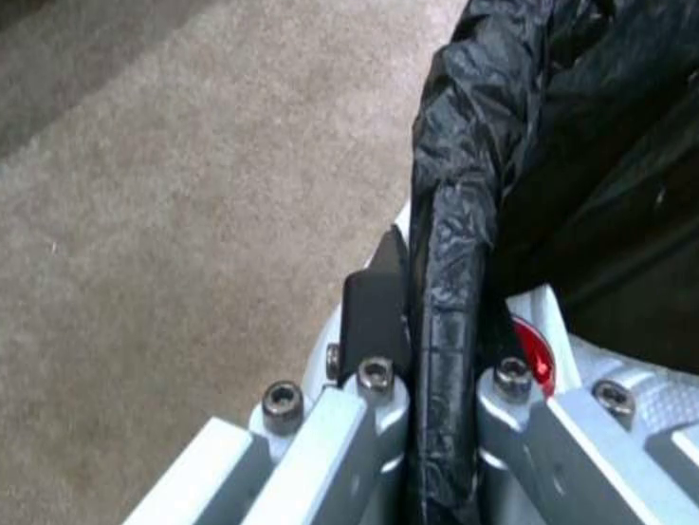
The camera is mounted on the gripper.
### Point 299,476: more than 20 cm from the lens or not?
No

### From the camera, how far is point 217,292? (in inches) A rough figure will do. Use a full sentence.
The depth of point 217,292 is 18 in.

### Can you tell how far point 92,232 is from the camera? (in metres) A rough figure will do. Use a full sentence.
The camera sees point 92,232 at a depth of 0.47 m.

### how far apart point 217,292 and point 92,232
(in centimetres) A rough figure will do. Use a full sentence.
The distance separating point 217,292 and point 92,232 is roughly 13 cm.

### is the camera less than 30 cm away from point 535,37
Yes

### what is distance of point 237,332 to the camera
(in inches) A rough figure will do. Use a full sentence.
Point 237,332 has a depth from the camera of 18 in.

